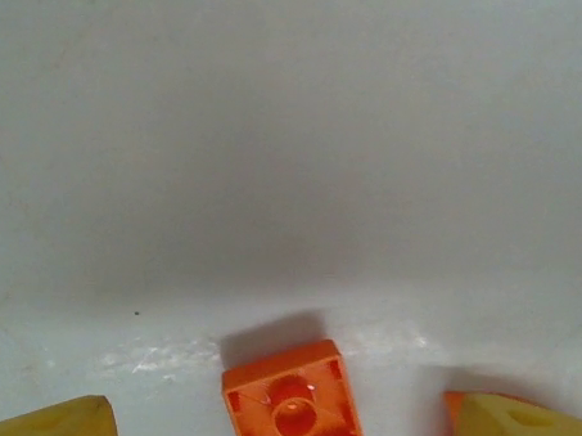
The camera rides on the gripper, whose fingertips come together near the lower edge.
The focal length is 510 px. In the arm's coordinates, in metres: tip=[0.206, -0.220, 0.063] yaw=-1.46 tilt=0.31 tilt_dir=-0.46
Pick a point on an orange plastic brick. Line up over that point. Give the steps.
Orange plastic brick: pixel (289, 401)
Where the gripper would land: (256, 330)
Gap right in the picture ≈ 0.007 m
Gap up in the picture ≈ -0.016 m
Picture right, in the arm's axes = (cos(yaw), sin(yaw)) = (cos(-1.46), sin(-1.46)) = (0.111, -0.994)
Picture up, in the arm's axes = (-sin(yaw), cos(yaw)) = (0.994, 0.111)
Move = gap right × picture right + gap up × picture up = 0.007 × (0.111, -0.994) + (-0.016) × (0.994, 0.111) = (-0.015, -0.009) m
Target = tip + move = (0.206, -0.220) + (-0.015, -0.009) = (0.191, -0.229) m
Length of the move = √((-0.015)² + (-0.009)²) = 0.017 m
Lined up before moving (within 0.02 m)? 0.017 < 0.02, so yes
